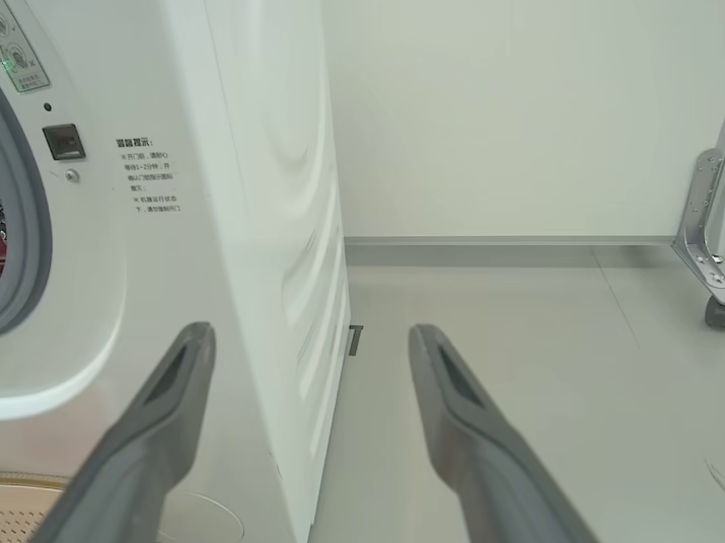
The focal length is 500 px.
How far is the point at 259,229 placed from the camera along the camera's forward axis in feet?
1.233

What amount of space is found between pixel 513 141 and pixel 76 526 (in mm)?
914

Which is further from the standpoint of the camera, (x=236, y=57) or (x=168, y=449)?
(x=236, y=57)

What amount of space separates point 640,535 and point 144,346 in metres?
0.561

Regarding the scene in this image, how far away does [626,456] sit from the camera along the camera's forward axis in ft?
2.128

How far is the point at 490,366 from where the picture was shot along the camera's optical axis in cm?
80.4

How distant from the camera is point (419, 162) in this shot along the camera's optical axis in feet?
3.007

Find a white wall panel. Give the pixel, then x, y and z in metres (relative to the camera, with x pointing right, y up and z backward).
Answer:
[537,80], at (0.262, 0.294, -0.844)

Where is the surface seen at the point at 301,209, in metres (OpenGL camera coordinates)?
(-0.068, 0.067, -0.528)

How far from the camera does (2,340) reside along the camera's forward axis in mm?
387

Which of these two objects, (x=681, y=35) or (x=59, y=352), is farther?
(x=681, y=35)

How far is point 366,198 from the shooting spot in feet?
3.134

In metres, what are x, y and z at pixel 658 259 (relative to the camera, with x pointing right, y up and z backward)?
(0.556, 0.020, -1.036)

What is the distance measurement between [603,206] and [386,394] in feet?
1.685

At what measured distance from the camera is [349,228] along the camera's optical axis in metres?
0.987

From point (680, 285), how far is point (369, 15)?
711 millimetres

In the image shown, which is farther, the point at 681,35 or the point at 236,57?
the point at 681,35

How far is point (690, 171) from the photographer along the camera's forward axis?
2.963ft
